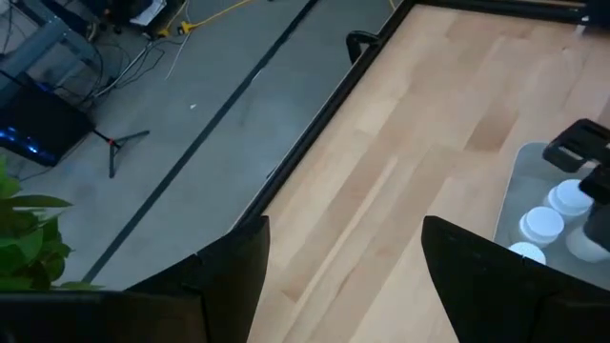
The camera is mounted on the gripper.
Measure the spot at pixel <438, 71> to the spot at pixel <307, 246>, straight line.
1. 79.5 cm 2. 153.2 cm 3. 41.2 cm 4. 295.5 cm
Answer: 3.
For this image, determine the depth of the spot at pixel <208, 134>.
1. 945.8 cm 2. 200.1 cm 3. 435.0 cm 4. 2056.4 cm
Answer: 2.
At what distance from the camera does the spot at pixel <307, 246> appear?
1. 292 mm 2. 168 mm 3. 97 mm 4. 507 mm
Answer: 4.
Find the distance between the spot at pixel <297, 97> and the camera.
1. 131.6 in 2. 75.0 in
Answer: 2.
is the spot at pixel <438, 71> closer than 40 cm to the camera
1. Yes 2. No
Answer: 2.
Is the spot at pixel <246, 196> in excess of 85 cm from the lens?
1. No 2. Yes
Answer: 2.
